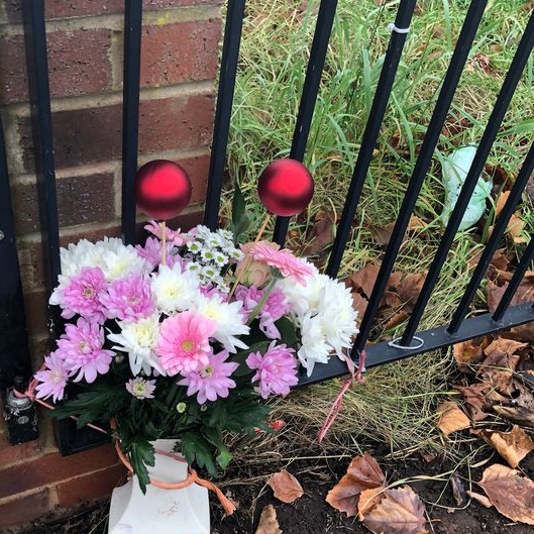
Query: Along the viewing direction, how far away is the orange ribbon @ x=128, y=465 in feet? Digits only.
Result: 4.2
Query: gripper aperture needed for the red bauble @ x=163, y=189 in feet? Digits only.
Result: 0.2
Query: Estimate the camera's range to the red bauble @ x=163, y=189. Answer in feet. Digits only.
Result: 3.5
